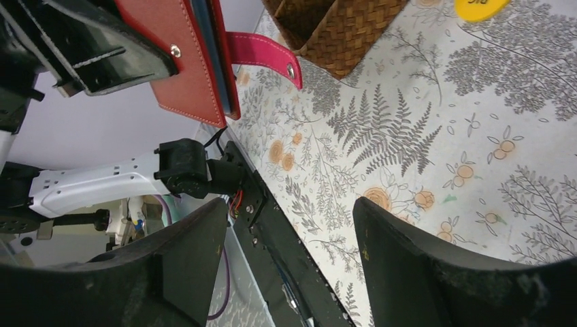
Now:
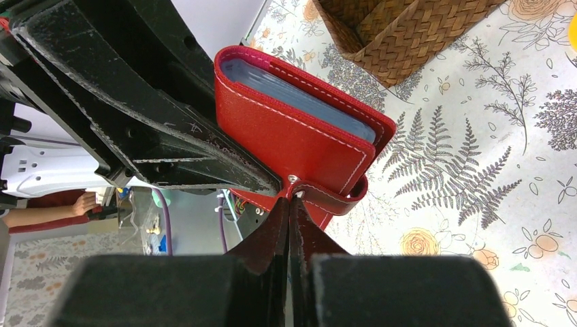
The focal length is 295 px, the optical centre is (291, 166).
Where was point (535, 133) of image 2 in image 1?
[445, 86]
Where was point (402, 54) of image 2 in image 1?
[340, 46]
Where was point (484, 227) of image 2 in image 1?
[420, 172]
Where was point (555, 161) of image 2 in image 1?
[462, 104]
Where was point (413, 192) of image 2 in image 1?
[366, 159]
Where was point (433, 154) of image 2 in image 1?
[378, 123]
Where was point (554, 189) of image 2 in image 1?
[464, 126]
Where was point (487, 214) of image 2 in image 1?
[421, 161]
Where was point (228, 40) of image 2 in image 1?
hidden
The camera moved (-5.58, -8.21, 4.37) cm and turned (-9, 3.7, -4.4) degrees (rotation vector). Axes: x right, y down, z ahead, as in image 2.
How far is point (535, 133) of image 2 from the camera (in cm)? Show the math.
Same point in image 1: (445, 86)
Lens distortion: small
Without the rotation = (445, 86) rotated by (9, -3.7, 4.4) degrees = (436, 49)
Disparity in x = 436 − 535 = -99 px
Pixels from centre = 436 − 291 = 145 px
Depth = (focal length × move right − pixels from centre × move ahead) ÷ disparity = (295 × (-5.58) − 145 × 4.37) ÷ (-99) = (-1646.1 − 633.65) ÷ (-99) = -2279.75 ÷ (-99) = 23.0 cm
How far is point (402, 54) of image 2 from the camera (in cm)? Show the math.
Same point in image 1: (340, 46)
Lens distortion: small
Without the rotation = (340, 46) rotated by (9, -3.7, 4.4) degrees = (335, -7)
Disparity in x = 335 − 402 = -67 px
Pixels from centre = 335 − 291 = 44 px
Depth = (focal length × move right − pixels from centre × move ahead) ÷ disparity = (295 × (-5.58) − 44 × 4.37) ÷ (-67) = (-1646.1 − 192.28) ÷ (-67) = -1838.38 ÷ (-67) = 27.4 cm
